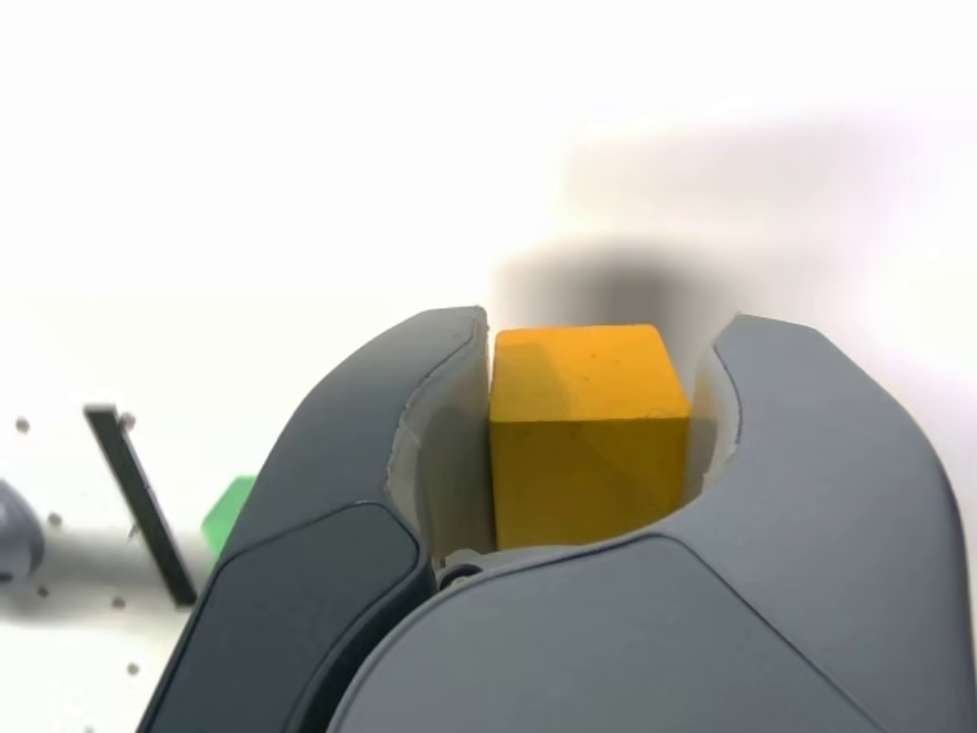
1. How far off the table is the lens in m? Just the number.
0.244
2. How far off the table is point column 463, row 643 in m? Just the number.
0.207
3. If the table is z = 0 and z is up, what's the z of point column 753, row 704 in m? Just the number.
0.212
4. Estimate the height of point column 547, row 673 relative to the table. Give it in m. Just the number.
0.210
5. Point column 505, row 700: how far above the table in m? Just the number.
0.212
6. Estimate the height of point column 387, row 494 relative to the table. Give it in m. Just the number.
0.186
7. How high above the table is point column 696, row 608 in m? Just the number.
0.204
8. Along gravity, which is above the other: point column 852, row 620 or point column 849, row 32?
point column 852, row 620
